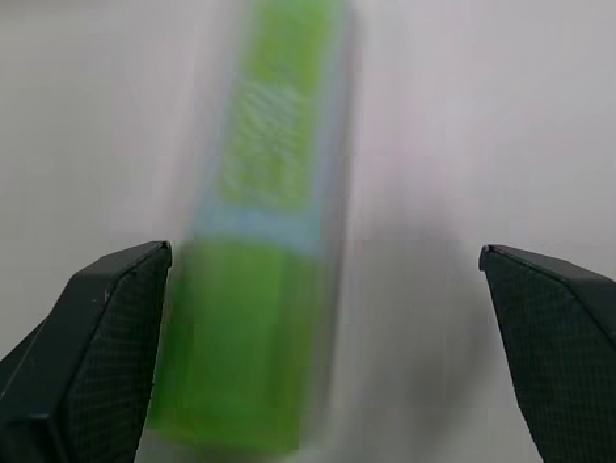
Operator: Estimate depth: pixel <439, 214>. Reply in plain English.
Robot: The depth is 11 centimeters.
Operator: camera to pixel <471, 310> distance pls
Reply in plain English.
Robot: Close to 11 centimeters.
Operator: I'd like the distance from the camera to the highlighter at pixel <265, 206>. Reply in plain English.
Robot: The camera is 10 centimeters from the highlighter at pixel <265, 206>.
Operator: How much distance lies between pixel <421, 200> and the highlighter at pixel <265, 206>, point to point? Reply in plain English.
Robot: The distance is about 4 centimeters.
